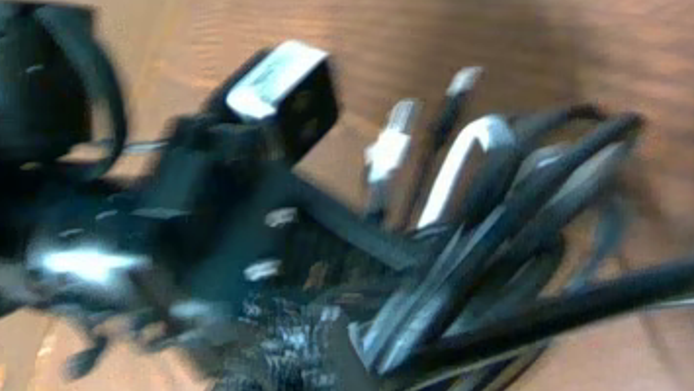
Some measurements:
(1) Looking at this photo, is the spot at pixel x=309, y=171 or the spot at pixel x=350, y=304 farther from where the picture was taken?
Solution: The spot at pixel x=309, y=171
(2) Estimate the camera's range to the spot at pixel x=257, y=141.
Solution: 0.235 m
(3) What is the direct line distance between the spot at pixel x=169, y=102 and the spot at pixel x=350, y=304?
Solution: 0.549 m
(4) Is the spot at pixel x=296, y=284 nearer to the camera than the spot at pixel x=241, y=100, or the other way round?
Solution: The spot at pixel x=296, y=284
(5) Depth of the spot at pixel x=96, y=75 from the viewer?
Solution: 0.246 m
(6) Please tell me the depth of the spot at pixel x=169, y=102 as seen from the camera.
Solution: 0.705 m
